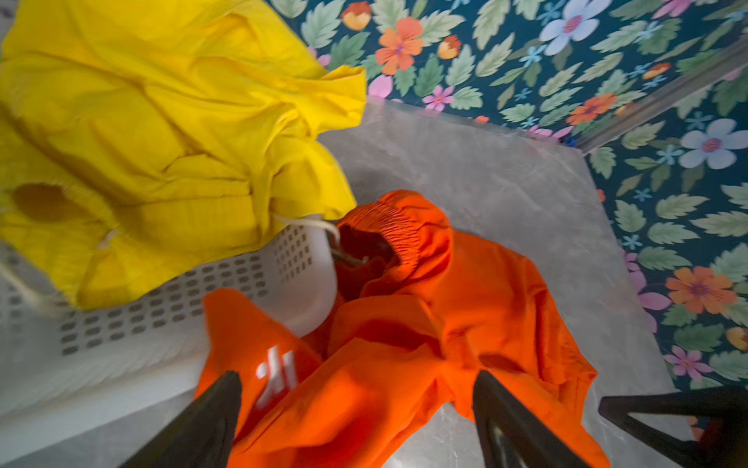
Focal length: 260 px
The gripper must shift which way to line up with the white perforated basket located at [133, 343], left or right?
Left

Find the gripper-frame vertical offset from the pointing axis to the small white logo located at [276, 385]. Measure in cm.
Down by 5.0 centimetres

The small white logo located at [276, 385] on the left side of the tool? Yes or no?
Yes

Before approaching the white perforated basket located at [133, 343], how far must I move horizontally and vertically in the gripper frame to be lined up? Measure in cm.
Left by 20.6 centimetres, down by 10.3 centimetres

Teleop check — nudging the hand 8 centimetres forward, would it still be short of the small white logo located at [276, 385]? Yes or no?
No

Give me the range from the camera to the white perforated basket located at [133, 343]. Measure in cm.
24.1 centimetres

